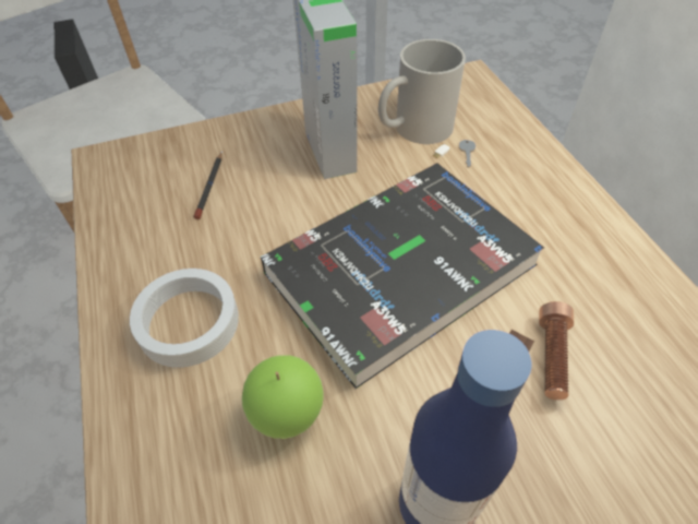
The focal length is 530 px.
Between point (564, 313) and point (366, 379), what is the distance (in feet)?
0.623

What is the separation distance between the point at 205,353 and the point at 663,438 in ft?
1.316

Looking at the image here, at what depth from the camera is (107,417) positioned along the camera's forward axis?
0.463m

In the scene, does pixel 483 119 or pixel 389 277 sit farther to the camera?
pixel 483 119

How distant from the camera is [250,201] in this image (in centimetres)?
62.7

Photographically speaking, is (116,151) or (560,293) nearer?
(560,293)

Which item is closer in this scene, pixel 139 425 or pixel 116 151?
pixel 139 425

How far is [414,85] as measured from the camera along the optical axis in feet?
2.059

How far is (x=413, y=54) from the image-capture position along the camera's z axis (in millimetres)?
662

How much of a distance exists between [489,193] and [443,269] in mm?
155

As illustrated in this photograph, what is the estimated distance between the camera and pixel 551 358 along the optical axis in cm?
46.8

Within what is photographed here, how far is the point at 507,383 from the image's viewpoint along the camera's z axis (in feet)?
0.747

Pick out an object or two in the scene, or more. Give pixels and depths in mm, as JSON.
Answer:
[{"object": "bolt", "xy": [556, 347], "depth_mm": 472}, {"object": "pencil", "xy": [207, 188], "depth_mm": 630}, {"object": "box", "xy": [328, 83], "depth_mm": 548}]

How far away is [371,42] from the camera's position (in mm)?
2016

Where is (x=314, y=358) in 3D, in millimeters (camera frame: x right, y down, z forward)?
(-32, 90, 496)

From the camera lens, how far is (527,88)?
2295 millimetres

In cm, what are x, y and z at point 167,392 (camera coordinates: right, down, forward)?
(-16.3, 11.7, 47.7)

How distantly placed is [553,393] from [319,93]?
14.44 inches
